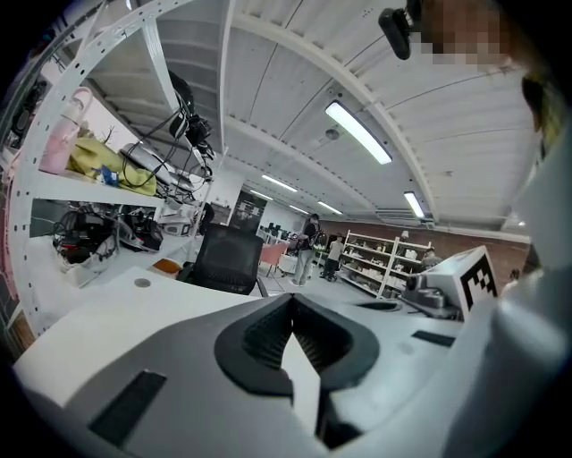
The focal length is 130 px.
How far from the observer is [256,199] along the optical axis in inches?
185.96

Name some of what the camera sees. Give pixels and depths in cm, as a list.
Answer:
- chair [223, 259]: 96.9 cm

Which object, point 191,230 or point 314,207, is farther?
point 314,207

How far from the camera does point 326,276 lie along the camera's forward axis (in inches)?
169.98

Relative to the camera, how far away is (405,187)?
7.924 feet

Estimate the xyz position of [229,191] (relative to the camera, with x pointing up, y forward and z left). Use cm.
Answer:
(129.9, 456.0, 214.6)

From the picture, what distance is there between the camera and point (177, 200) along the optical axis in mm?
729

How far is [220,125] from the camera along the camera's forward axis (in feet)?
3.35

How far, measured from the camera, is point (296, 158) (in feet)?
9.23

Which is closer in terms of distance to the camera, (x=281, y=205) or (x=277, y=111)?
(x=277, y=111)

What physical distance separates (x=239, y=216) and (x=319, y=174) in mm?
3026

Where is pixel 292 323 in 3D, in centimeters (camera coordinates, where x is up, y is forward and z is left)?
(-7.9, 9.7, -0.3)

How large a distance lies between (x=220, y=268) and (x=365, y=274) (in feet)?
14.79

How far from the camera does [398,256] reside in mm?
3230

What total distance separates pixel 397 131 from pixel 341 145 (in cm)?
103.2

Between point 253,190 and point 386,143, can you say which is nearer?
point 386,143

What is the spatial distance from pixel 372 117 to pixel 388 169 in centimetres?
124.7

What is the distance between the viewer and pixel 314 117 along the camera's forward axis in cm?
174.3
